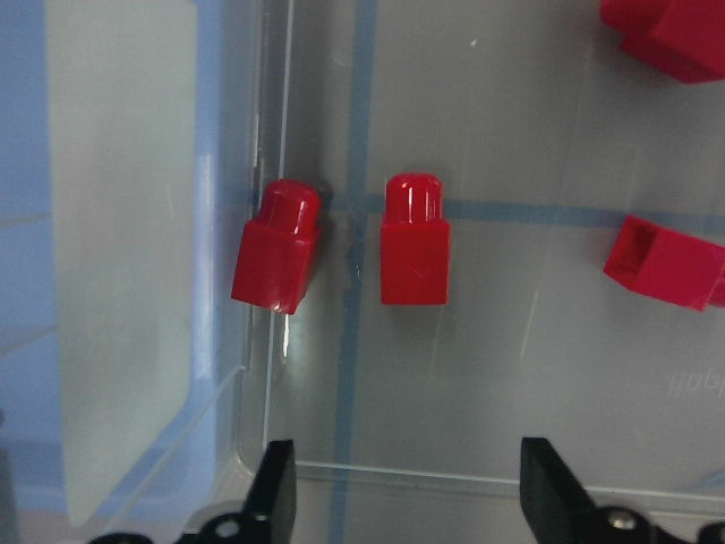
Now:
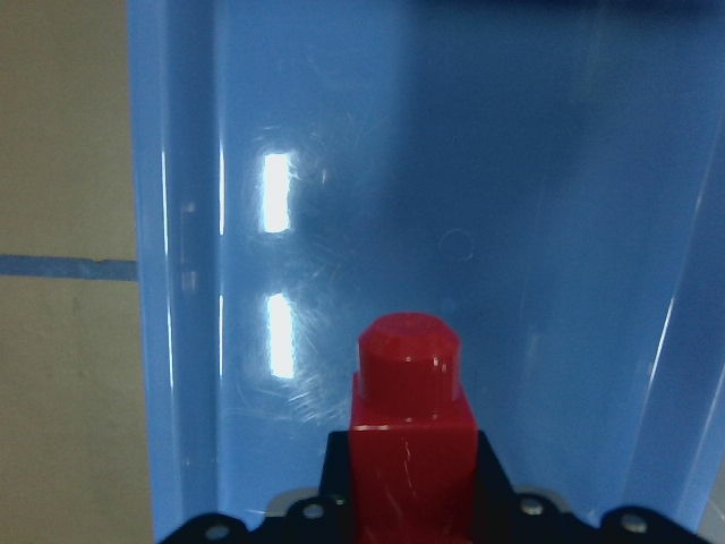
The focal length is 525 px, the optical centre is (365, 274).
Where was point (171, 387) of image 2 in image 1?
out of view
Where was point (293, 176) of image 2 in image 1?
out of view
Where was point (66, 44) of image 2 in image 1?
out of view
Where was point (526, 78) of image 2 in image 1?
out of view
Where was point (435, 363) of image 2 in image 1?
moved
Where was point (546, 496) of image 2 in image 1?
on the gripper
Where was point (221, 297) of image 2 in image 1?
out of view
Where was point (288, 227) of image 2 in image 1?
out of view
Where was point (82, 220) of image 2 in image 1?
out of view
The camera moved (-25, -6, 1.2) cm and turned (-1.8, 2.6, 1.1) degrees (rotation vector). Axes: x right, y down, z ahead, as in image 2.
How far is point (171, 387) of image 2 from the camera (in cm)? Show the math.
In image 1: out of view, so can't triangulate
Depth ≈ 22.3 cm
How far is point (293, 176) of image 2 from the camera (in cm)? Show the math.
In image 1: out of view, so can't triangulate
Depth ≈ 22.6 cm
